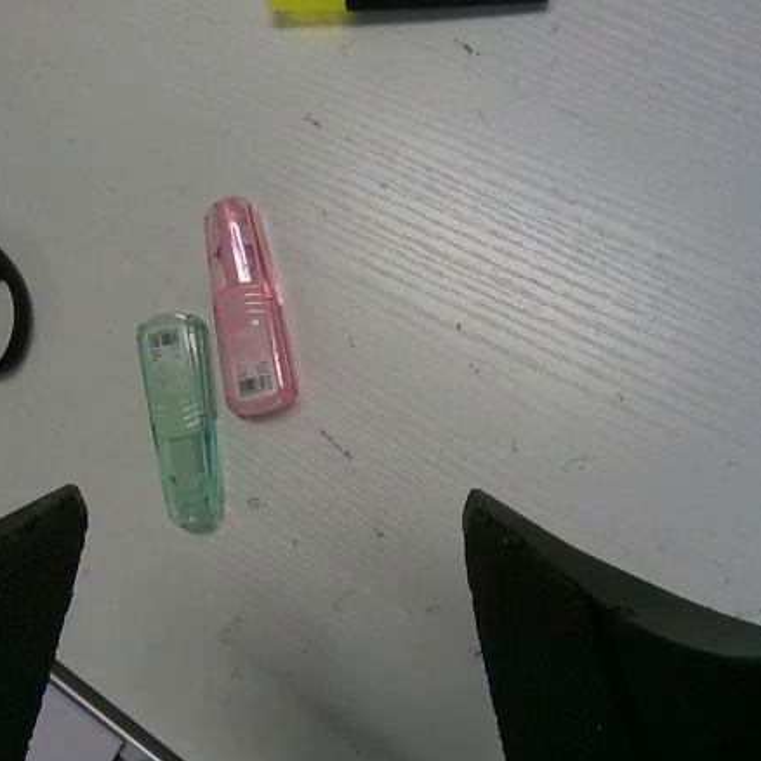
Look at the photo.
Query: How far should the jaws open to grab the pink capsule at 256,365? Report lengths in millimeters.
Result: ~25 mm
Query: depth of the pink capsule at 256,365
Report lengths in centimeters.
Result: ~25.5 cm
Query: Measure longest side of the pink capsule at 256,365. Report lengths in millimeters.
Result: ~85 mm
